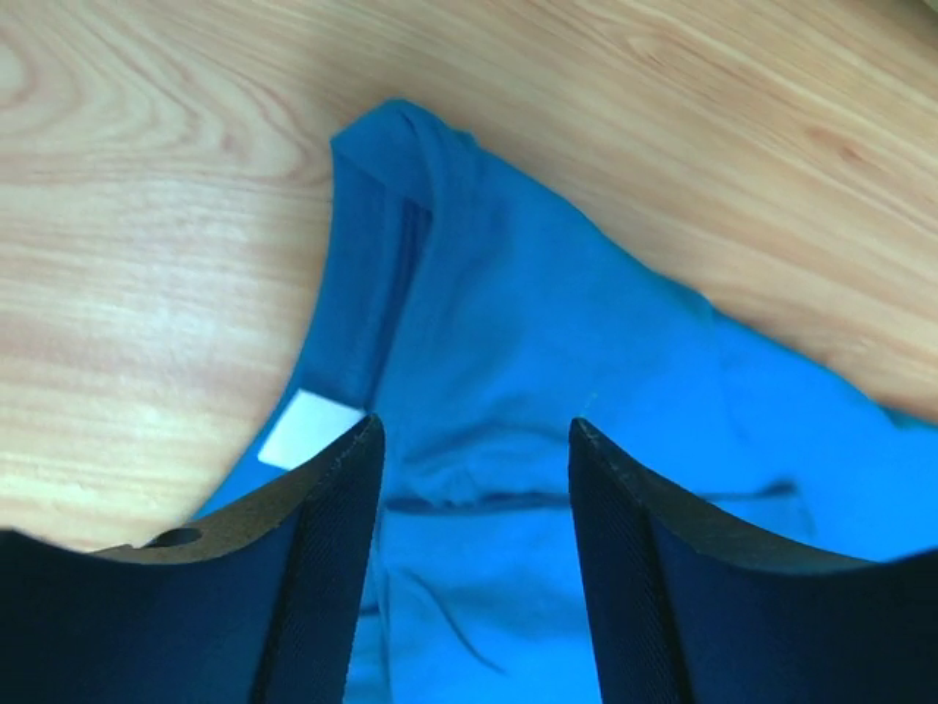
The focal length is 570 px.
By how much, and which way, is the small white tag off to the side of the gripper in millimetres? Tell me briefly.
About 49 millimetres left, I think.

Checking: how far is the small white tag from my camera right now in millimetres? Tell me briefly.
Close to 172 millimetres.

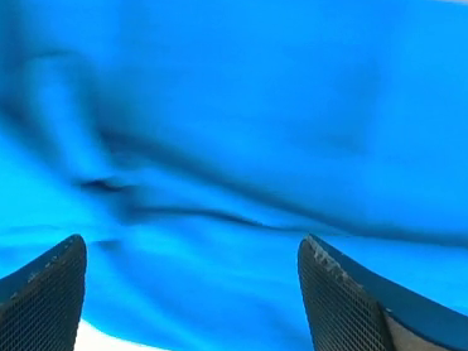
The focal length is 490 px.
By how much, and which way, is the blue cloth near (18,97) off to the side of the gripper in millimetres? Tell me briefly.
About 88 millimetres left, I think.

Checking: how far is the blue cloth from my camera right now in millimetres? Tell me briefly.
Close to 244 millimetres.

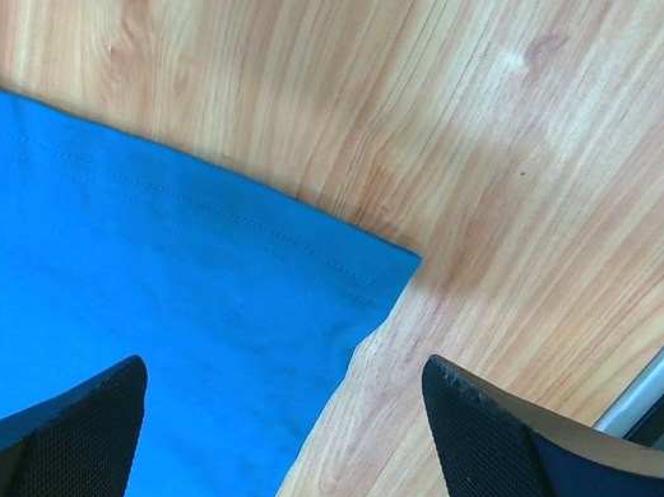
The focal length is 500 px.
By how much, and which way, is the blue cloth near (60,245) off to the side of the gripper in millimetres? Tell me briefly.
About 87 millimetres left, I think.

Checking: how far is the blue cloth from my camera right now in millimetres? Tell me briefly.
Close to 189 millimetres.

